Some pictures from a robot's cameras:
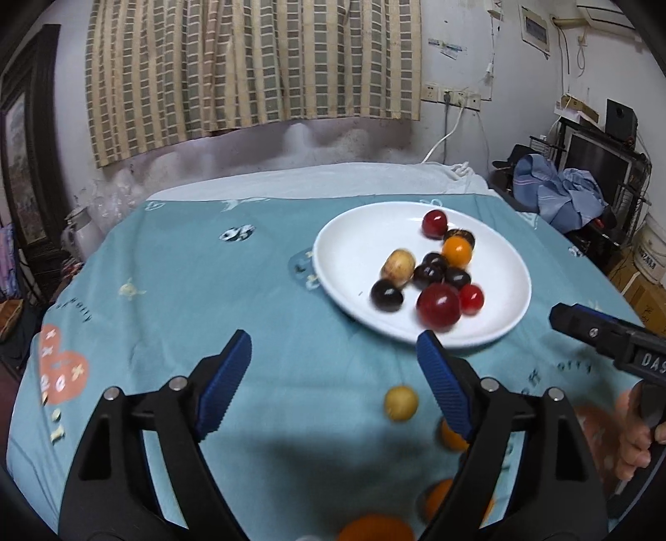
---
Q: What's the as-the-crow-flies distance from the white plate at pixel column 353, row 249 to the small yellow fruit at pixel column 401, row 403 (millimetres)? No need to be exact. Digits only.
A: 204
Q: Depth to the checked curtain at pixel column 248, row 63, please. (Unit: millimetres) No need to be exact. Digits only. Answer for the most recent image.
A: 636
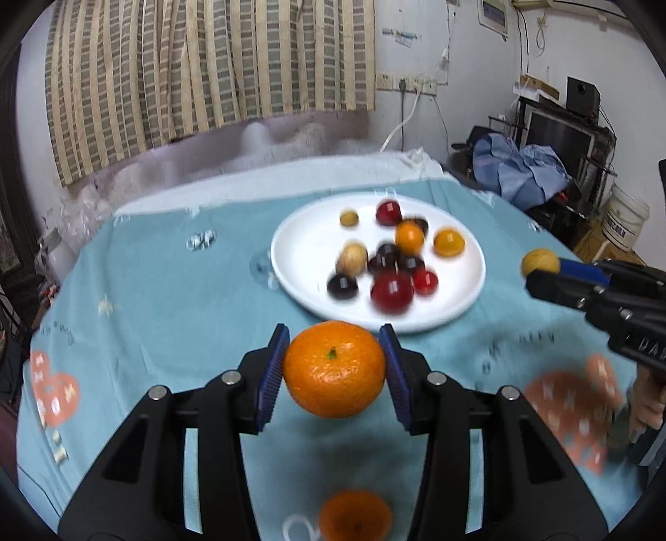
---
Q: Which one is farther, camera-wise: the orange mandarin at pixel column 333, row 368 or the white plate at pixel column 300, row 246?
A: white plate
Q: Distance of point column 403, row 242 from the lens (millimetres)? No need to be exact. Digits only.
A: 303
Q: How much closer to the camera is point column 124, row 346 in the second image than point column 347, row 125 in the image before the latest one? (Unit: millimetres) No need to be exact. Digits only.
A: 766
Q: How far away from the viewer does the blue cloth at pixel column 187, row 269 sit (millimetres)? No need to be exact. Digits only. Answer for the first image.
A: 302
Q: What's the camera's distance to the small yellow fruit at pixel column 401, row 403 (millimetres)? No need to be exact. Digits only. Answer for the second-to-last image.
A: 153
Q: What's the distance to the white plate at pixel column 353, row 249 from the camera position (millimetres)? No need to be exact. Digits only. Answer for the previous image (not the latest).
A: 320
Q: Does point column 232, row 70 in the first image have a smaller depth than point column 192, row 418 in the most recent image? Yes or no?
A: no
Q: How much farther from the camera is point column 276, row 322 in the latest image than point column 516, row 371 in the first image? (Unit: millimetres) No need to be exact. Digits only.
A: 73
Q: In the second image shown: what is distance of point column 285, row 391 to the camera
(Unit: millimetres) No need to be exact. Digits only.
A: 193
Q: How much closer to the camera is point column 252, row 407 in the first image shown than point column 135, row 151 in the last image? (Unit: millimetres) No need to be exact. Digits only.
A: 520
